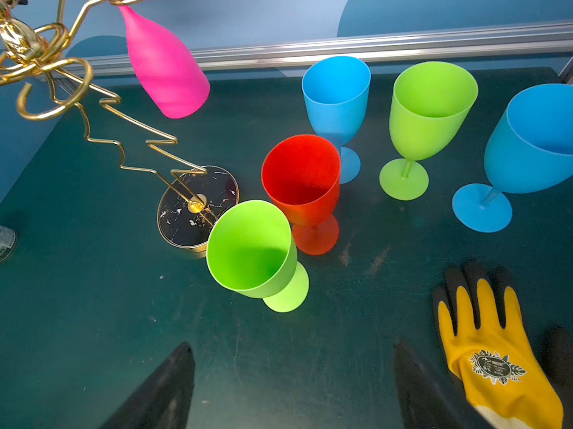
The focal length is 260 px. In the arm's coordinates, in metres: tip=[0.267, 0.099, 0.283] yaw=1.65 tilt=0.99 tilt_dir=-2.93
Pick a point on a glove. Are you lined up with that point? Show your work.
Glove: pixel (494, 366)
Where the gripper would land if lowered vertically: (327, 357)
Gap right in the picture: about 0.178 m
Gap up in the picture: about -0.009 m
Picture right, in the arm's axes = (cos(yaw), sin(yaw)) = (cos(1.65), sin(1.65)) = (-0.079, 0.997)
Picture up, in the arm's axes = (-sin(yaw), cos(yaw)) = (-0.997, -0.079)
Move = gap right * picture right + gap up * picture up = 0.178 * (-0.079, 0.997) + (-0.009) * (-0.997, -0.079) = (-0.005, 0.178) m
New position = tip + move = (0.267, 0.099) + (-0.005, 0.178) = (0.262, 0.277) m
Distance to move = sqrt((-0.005)^2 + 0.178^2) = 0.178 m
Lined up (within 0.02 m)? 0.178 >= 0.02, so no
